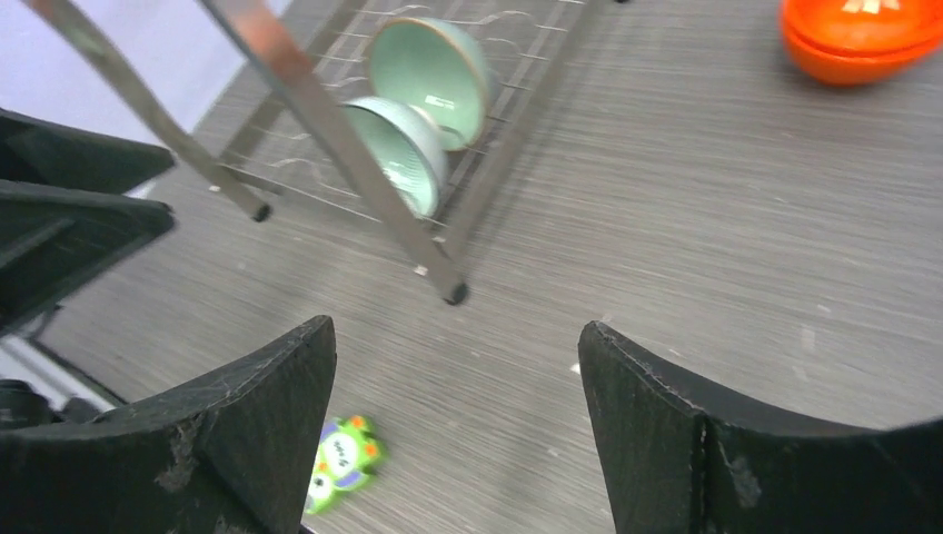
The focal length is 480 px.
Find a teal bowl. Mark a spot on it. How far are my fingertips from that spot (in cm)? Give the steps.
Where the fingertips would meet: at (455, 331), depth ≈ 14.9 cm
Teal bowl: at (427, 63), depth ≈ 40.7 cm
Forward = object depth - fingertip depth = 40.7 - 14.9 = 25.8 cm
Right of the fingertips ≈ -2.9 cm
Down from the fingertips ≈ -19.6 cm
Total distance = √(forward² + right² + down²) = √(25.8² + (-2.9)² + (-19.6)²) = 32.5 cm
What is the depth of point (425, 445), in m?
0.366
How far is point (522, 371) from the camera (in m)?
0.370
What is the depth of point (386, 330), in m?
0.422
